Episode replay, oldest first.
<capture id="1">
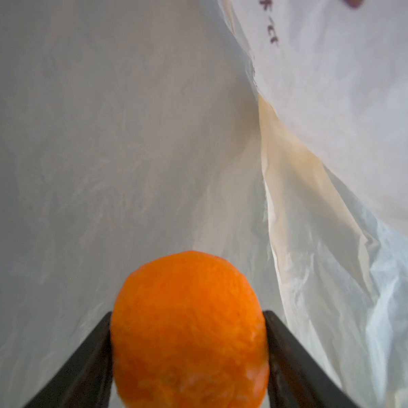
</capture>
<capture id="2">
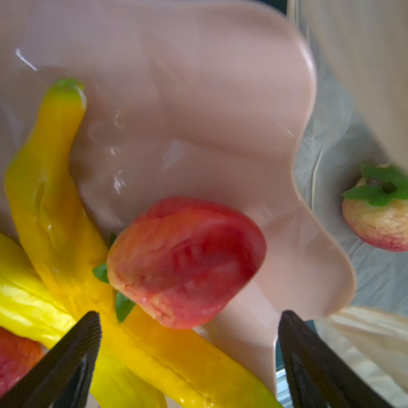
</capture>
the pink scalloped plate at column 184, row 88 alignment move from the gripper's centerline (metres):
0.001 to the left, then 0.085 up
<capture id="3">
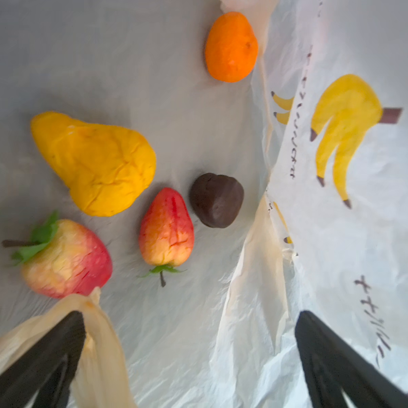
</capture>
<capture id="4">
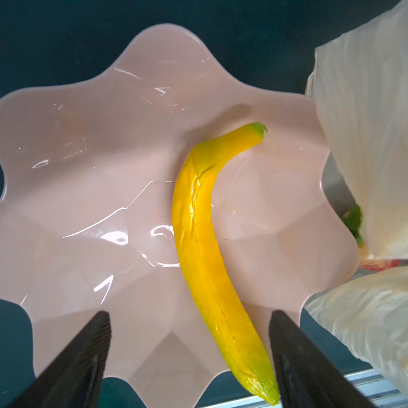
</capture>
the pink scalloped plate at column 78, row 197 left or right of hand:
left
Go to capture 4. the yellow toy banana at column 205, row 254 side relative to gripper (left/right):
right
